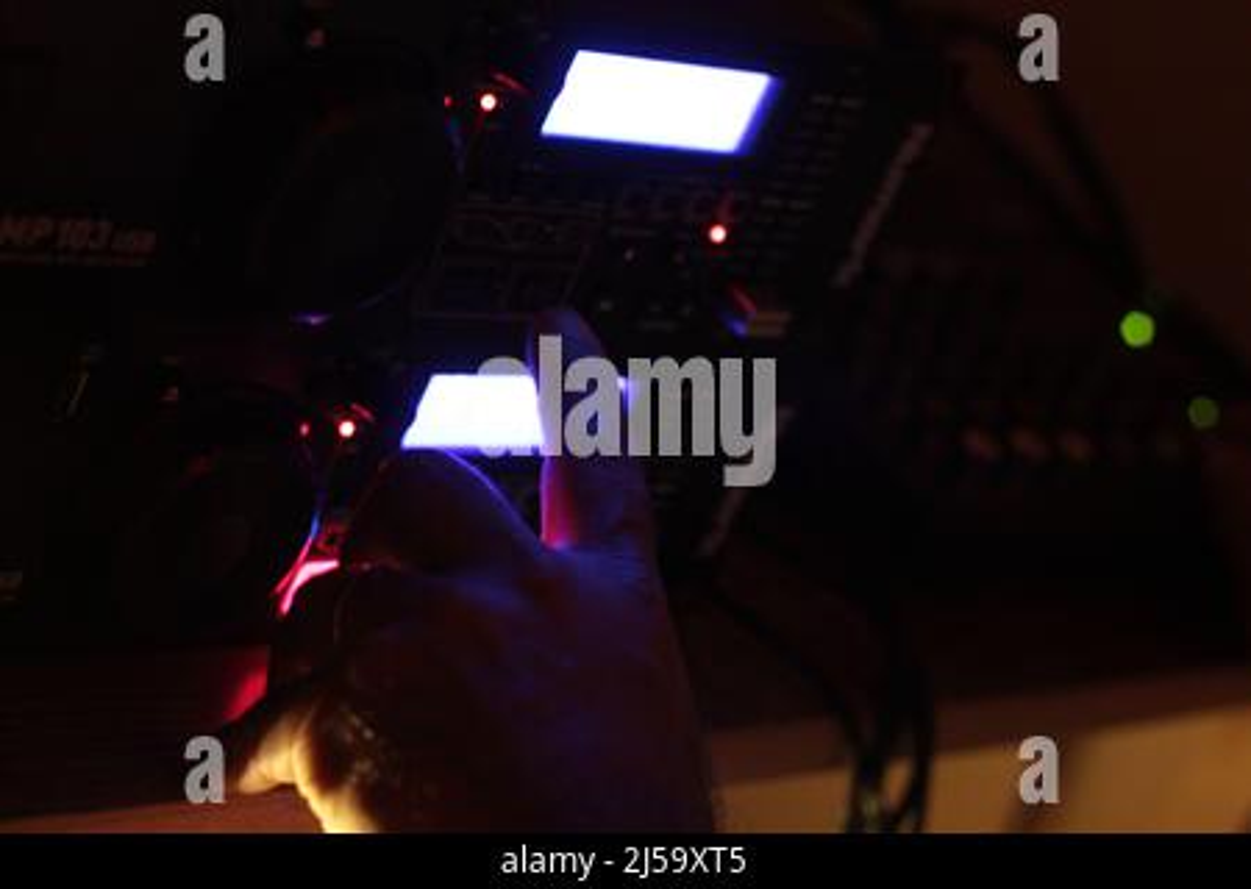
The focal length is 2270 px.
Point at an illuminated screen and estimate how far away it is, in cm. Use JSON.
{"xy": [657, 104], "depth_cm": 70.6}
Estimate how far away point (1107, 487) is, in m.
0.982
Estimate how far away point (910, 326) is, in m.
0.954
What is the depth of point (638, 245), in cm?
73.8
